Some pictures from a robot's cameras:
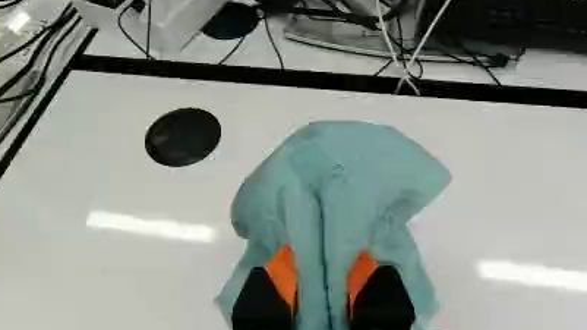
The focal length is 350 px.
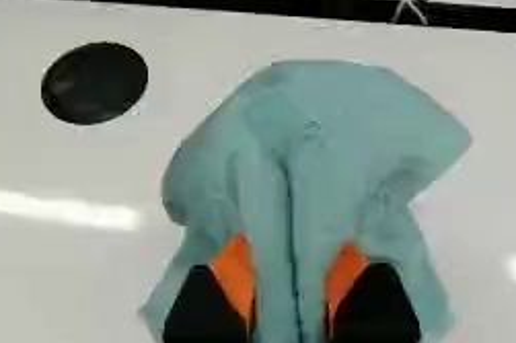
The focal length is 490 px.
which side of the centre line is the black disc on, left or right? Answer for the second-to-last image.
left
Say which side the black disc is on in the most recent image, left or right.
left
